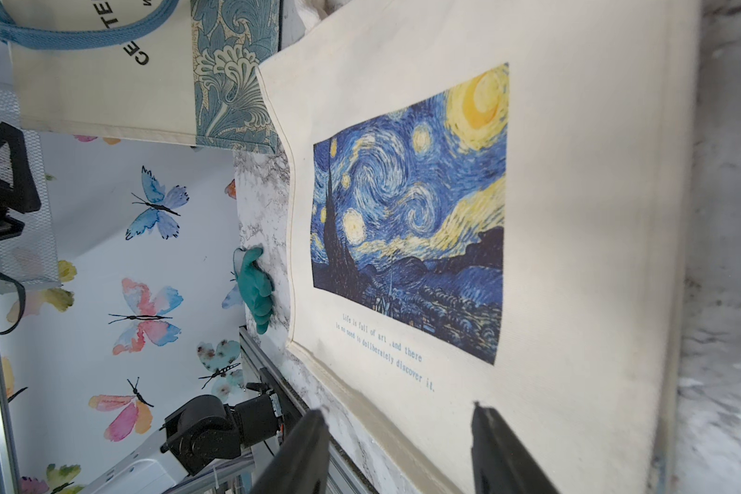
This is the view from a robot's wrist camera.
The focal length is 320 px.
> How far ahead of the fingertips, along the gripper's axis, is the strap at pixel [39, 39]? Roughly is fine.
25cm
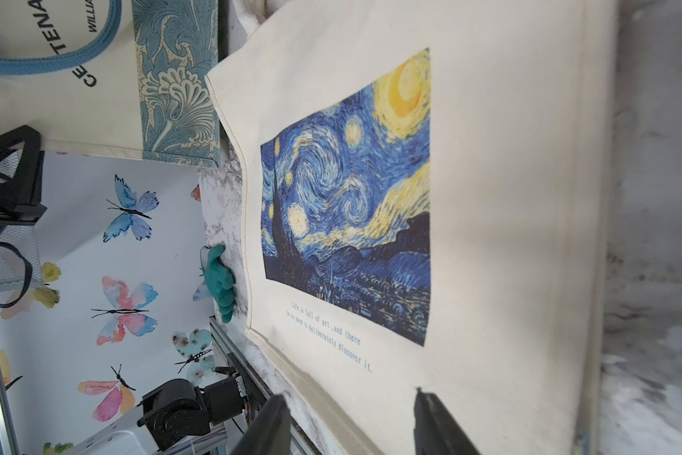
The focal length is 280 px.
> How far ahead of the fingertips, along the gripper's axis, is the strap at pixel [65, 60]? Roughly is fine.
28cm
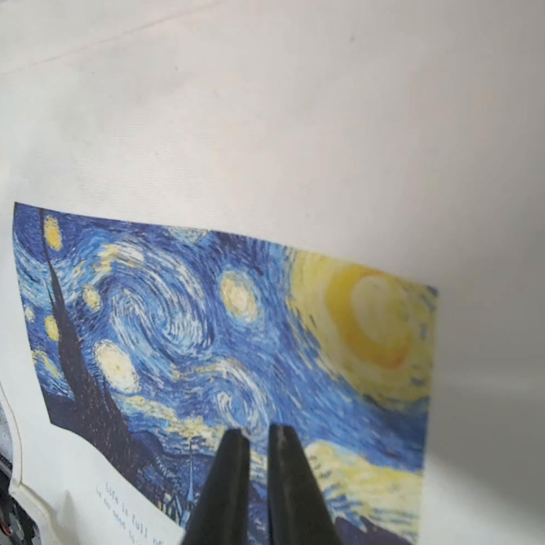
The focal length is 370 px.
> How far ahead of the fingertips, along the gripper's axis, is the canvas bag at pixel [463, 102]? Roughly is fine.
2cm
